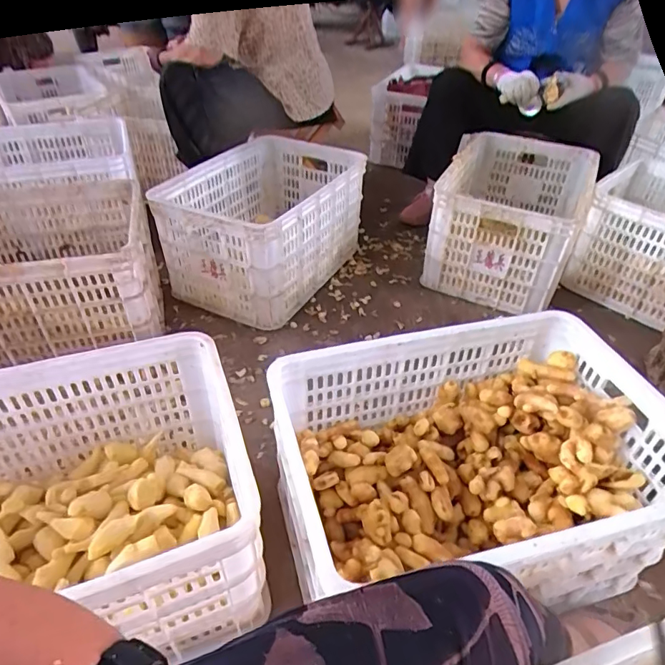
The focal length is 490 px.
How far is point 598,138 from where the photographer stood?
1395mm

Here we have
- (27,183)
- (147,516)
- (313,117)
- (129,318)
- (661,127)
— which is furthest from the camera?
(661,127)

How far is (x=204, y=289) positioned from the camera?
121.1cm

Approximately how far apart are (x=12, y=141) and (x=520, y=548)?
1505mm

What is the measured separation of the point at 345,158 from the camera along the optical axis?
4.921 ft

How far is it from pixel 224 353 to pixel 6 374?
50.7 centimetres

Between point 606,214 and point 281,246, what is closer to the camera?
point 281,246

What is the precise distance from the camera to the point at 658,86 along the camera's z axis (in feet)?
7.295

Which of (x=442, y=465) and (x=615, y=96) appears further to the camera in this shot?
(x=615, y=96)

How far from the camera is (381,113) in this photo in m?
2.075

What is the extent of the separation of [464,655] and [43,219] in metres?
1.193

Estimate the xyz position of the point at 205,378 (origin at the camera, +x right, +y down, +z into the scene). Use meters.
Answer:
(-0.210, 0.076, 0.801)

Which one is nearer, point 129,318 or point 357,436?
point 357,436

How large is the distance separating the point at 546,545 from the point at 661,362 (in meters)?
0.760

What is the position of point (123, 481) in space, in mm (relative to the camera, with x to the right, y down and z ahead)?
(-329, 235, 763)

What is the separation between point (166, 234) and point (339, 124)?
792mm

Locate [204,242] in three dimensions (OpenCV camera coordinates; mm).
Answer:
(-307, -217, 1166)

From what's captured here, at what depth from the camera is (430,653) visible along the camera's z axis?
0.345m

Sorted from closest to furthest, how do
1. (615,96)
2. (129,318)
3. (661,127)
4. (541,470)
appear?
(541,470)
(129,318)
(615,96)
(661,127)

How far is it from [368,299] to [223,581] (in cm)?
86.1

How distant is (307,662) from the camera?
0.339m

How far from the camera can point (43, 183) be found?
113.4 centimetres

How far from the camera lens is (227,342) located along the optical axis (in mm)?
1164
